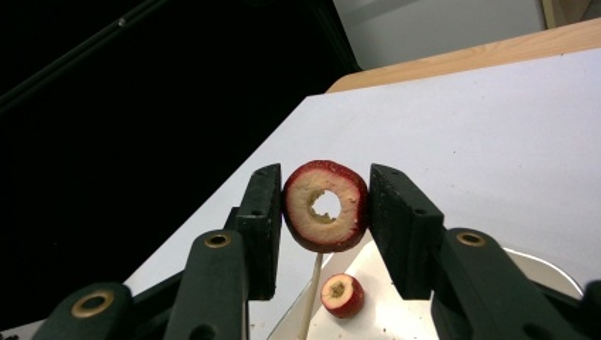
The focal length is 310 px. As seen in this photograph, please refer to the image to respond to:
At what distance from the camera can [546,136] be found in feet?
0.756

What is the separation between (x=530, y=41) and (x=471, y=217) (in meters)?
0.272

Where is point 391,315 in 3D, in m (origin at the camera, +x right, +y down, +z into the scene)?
(0.059, 0.093, 0.197)

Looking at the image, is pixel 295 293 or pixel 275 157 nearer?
pixel 295 293

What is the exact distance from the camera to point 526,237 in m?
0.187

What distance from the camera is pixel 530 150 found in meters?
0.230

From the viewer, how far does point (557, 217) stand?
185 mm

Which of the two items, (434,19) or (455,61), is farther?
(434,19)

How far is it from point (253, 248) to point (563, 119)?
0.892ft

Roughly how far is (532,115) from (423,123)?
0.099m

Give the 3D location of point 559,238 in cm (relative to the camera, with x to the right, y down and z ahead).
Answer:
(14.9, 4.0, 17.6)

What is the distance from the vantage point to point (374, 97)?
17.68 inches

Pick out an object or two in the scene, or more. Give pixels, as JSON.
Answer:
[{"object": "skewer", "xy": [309, 298]}]

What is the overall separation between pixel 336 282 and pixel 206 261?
6.90 inches

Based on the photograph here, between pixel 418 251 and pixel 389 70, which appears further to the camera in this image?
pixel 389 70

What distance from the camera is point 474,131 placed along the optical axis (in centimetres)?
28.0

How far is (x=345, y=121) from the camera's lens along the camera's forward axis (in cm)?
44.7

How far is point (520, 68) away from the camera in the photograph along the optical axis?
0.305 meters
